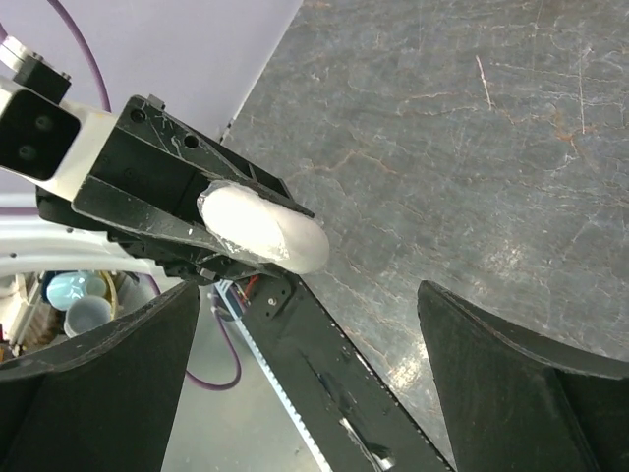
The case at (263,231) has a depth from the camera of 17 centimetres.
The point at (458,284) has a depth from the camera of 38 centimetres.
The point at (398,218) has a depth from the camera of 44 centimetres.
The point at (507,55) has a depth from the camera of 39 centimetres.
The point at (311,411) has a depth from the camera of 46 centimetres.
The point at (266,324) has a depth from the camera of 54 centimetres.
